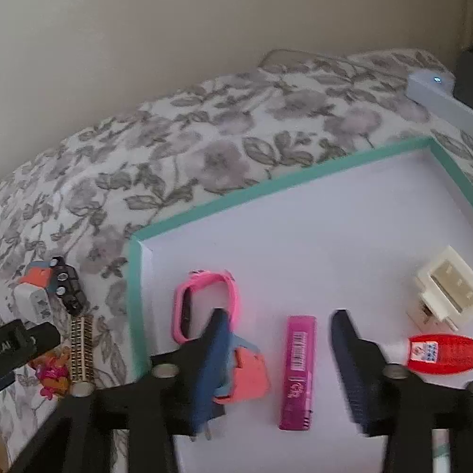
How do the red capsule near (444, 353) and the grey power strip near (448, 99) compare, which is closer to the camera?
The red capsule is closer to the camera.
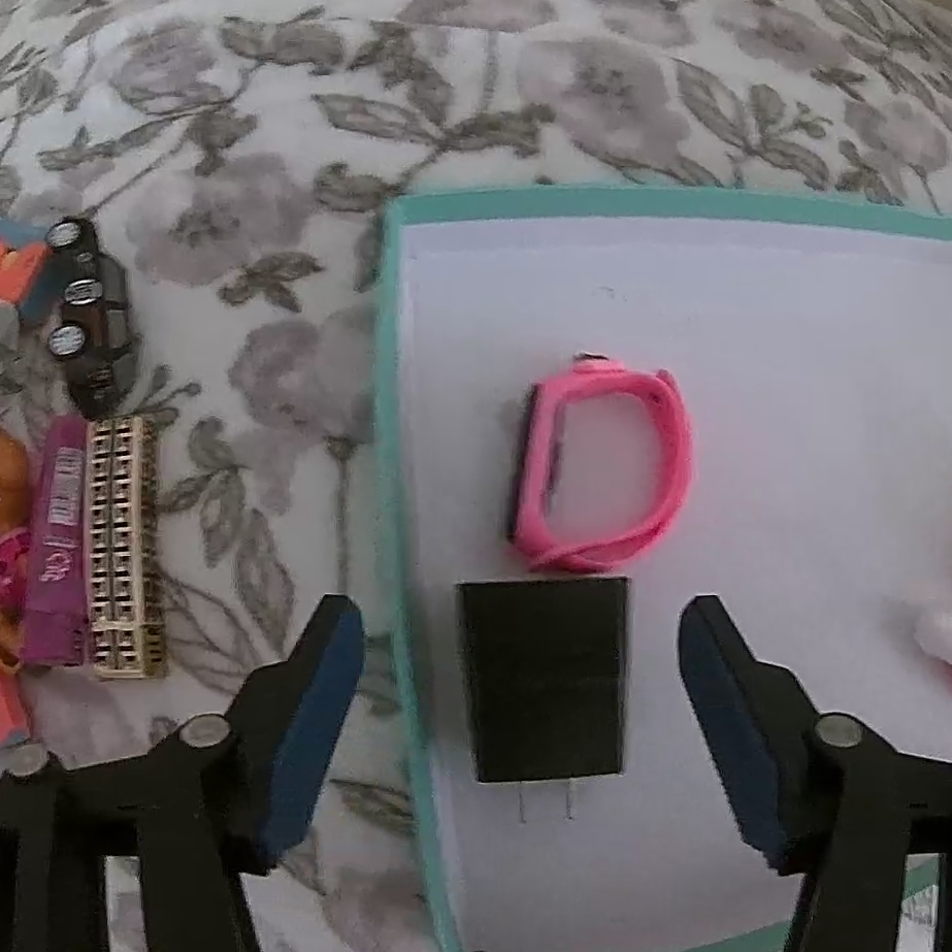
How do the black plug adapter near (544, 678) and the pink wristband near (601, 471) compare, which is closer to the camera?
The black plug adapter is closer to the camera.
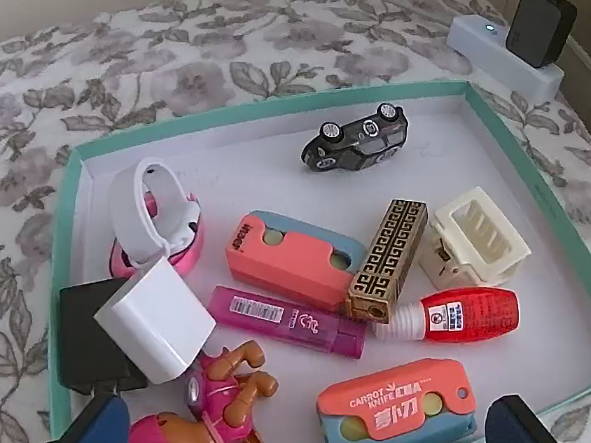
How do the teal tray near (563, 225) and the carrot knife near (395, 425) compare, which is closer to the camera?
The carrot knife is closer to the camera.
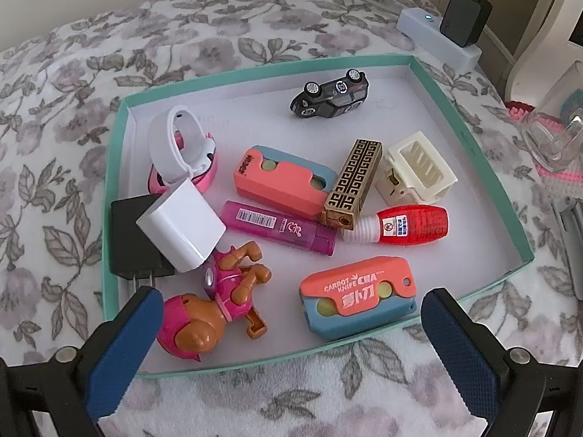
How do the black adapter near (462, 24) and the black toy car near (330, 94) compare, which is closer to the camera?
The black toy car is closer to the camera.
